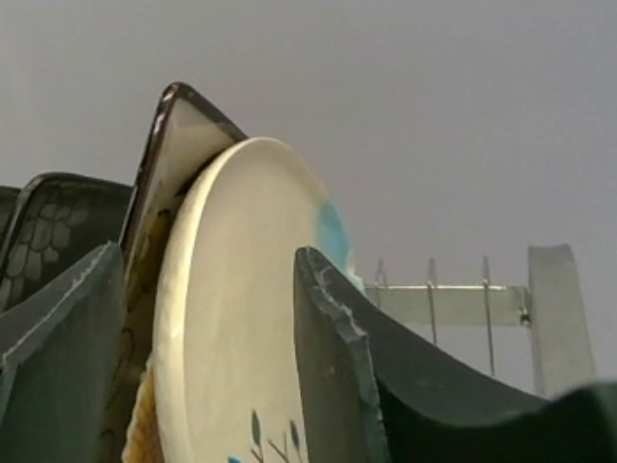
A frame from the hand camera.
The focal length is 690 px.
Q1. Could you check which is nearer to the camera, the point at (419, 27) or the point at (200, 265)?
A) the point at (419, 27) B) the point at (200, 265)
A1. B)

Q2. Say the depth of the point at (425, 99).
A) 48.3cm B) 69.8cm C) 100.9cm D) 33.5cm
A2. A)

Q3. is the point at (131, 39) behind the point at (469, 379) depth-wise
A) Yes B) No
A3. A)

